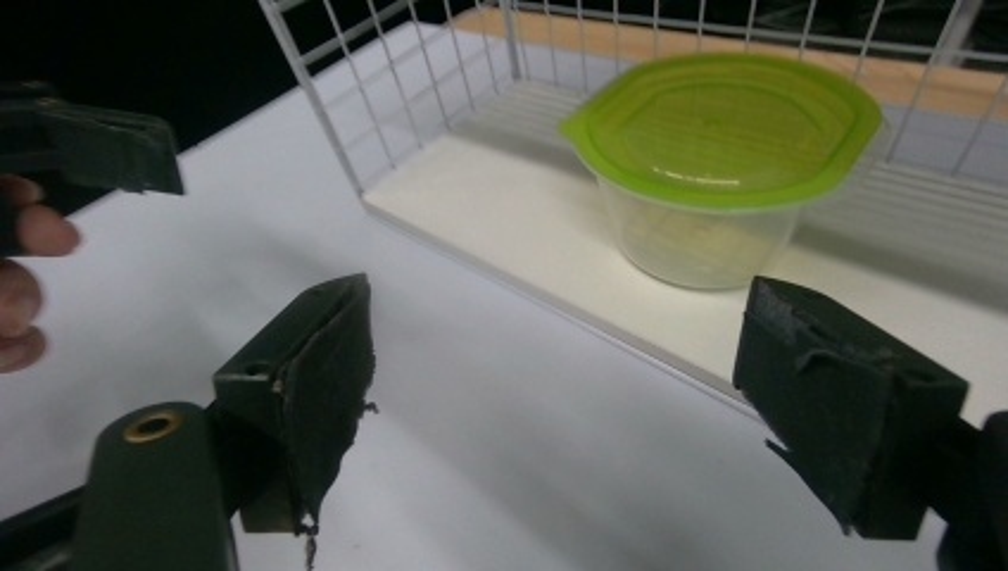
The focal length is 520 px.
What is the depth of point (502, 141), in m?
0.326
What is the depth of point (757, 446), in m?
0.187
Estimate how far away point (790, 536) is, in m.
0.165
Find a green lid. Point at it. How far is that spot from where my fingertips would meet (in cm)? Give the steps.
Where the fingertips would meet: pixel (544, 315), depth ~ 11.2 cm
Green lid: pixel (723, 132), depth ~ 19.8 cm
Forward = object depth - fingertip depth = 19.8 - 11.2 = 8.6 cm
Right of the fingertips ~ 7.6 cm
Down from the fingertips ~ -6.5 cm
Distance = sqrt(forward**2 + right**2 + down**2) = sqrt(8.6**2 + 7.6**2 + (-6.5)**2) = 13.2 cm
